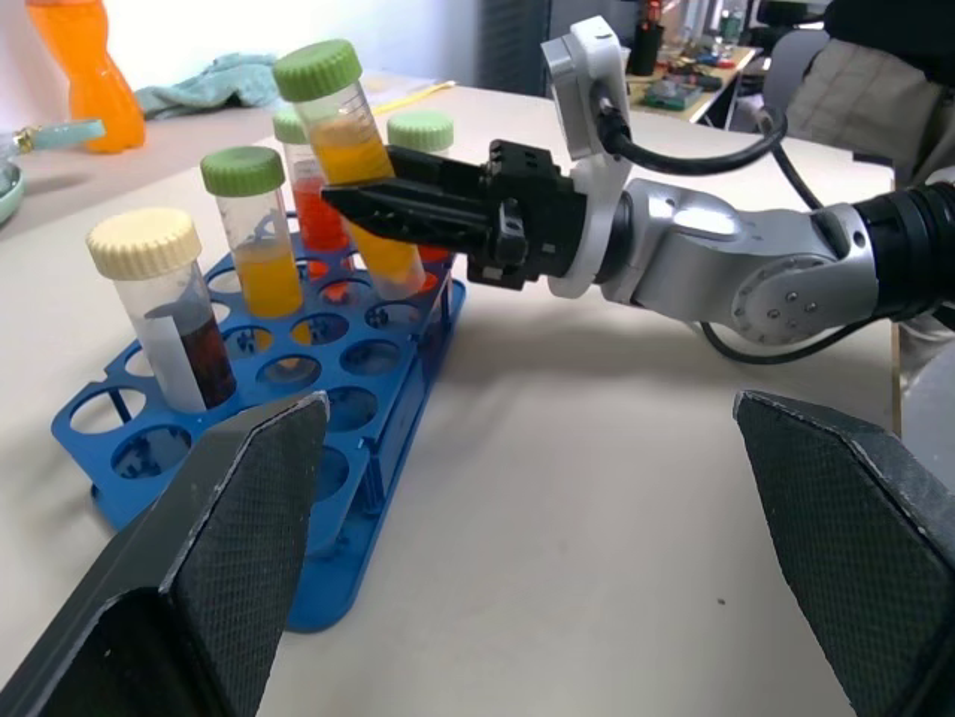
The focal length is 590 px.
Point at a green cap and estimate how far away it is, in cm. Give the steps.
Position in the image: (317, 70)
Edges: (276, 84), (357, 57)
Span in the image = √((357 - 276)² + (84 - 57)²) = 85 px
True span ≈ 3.0 cm
Depth = focal length × true span / span in the image = 590 × 3.0 / 85 = 20.8 cm
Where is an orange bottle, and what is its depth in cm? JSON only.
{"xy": [70, 26], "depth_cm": 54.1}
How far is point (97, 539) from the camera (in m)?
0.231
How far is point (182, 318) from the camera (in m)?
0.213
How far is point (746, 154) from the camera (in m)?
0.225
